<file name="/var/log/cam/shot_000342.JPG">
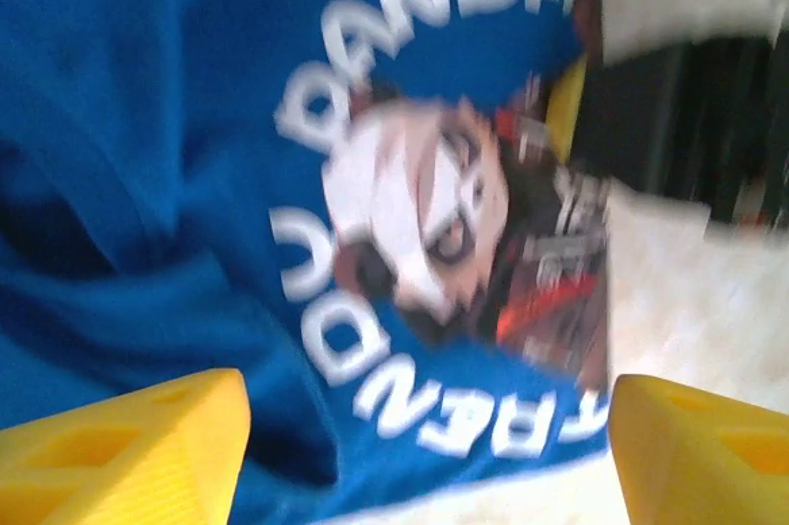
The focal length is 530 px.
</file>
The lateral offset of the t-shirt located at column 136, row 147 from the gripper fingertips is 89 millimeters to the left.
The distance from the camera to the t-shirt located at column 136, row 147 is 161 millimeters.
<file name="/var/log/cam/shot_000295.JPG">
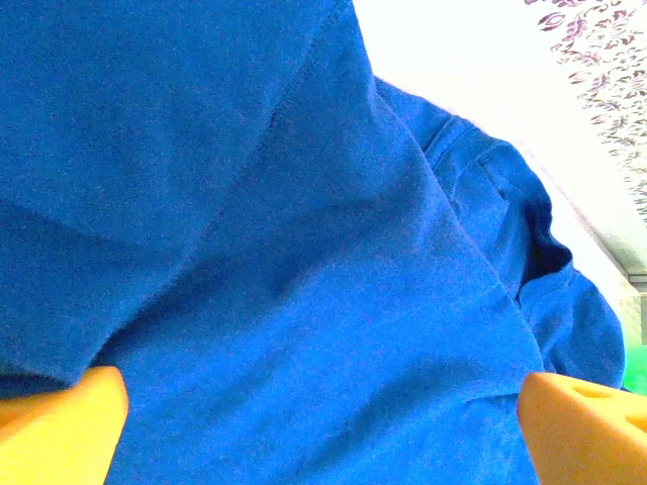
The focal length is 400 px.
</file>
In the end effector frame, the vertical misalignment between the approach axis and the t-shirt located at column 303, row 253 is 4 millimeters up.
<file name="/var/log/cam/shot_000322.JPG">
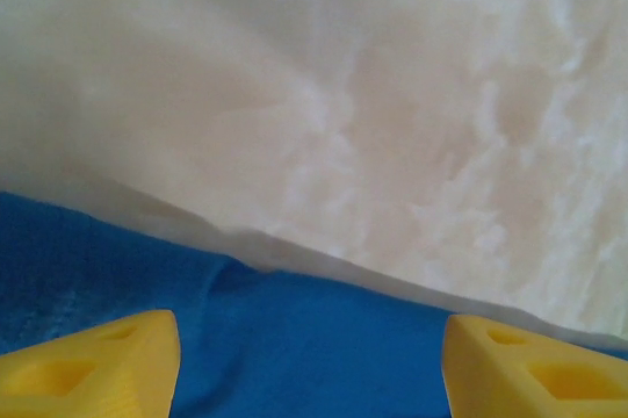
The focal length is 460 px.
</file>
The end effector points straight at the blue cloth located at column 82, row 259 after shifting 51 millimeters to the left and 9 millimeters up.
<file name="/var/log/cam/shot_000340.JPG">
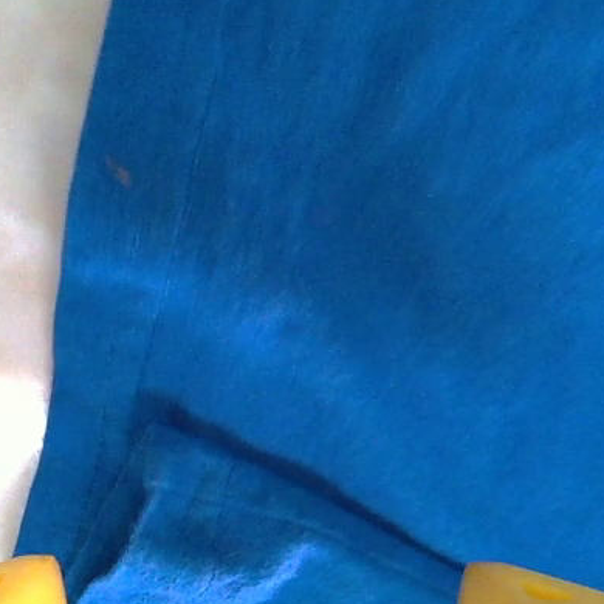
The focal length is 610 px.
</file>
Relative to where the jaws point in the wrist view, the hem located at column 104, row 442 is 6 millimeters up.
